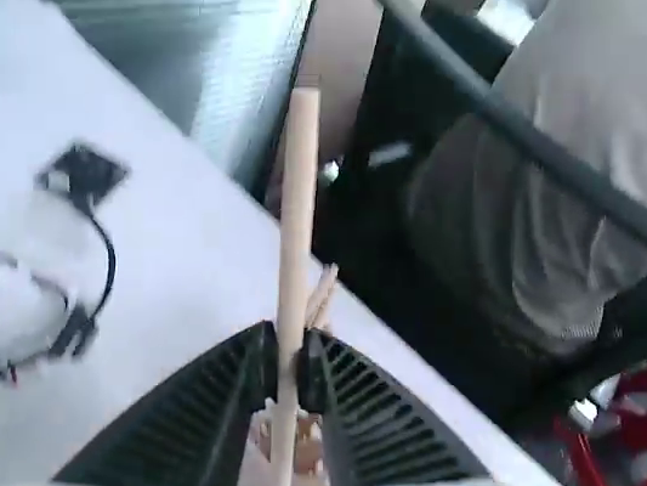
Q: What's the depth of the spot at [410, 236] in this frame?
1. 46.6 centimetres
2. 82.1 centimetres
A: 2.
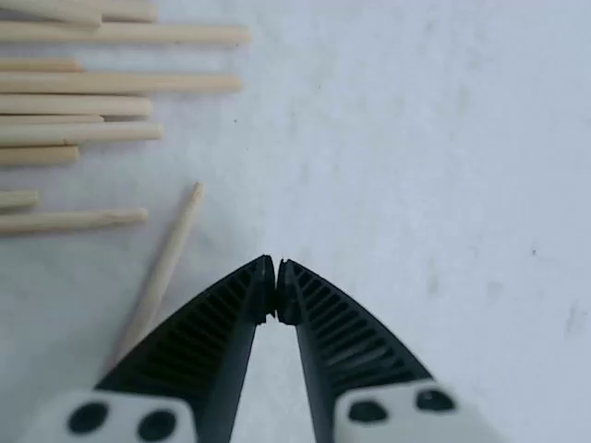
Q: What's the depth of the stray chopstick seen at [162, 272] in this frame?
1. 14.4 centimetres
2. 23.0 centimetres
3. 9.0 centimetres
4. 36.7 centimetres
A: 1.
